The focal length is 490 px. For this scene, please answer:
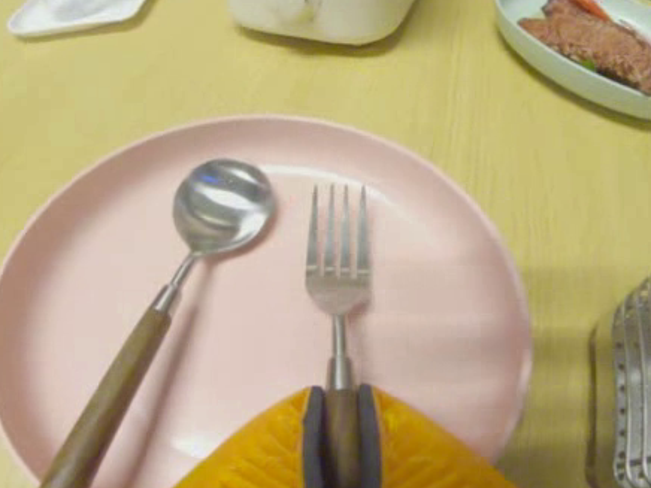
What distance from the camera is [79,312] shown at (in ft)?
0.62

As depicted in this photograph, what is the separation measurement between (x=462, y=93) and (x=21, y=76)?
0.33m

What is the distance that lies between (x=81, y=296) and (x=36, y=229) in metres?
0.04

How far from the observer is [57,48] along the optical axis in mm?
330

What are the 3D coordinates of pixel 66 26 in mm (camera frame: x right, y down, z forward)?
(-229, -209, 340)

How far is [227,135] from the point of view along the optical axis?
22.9 cm

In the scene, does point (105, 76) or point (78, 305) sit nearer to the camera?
point (78, 305)

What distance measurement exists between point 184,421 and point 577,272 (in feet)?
0.63

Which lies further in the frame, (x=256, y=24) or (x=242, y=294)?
(x=256, y=24)

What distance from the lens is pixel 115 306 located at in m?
0.19

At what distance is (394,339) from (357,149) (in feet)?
0.34

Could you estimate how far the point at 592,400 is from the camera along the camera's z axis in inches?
7.02

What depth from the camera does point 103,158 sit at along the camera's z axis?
0.20 m

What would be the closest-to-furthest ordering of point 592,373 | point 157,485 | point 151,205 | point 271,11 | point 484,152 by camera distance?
1. point 157,485
2. point 592,373
3. point 151,205
4. point 484,152
5. point 271,11

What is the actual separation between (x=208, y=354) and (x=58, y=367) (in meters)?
0.06

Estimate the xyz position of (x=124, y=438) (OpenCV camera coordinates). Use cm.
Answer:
(-7.5, 8.5, 15.9)

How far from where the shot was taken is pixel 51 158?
25.7 centimetres

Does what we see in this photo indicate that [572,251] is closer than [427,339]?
No

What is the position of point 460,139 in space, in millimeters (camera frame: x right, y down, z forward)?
(78, -68, 268)

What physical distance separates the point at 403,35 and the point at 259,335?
0.27 m

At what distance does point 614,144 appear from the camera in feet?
0.88

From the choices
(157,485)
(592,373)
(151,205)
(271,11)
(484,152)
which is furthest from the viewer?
(271,11)

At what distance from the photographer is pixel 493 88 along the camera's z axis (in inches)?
11.62
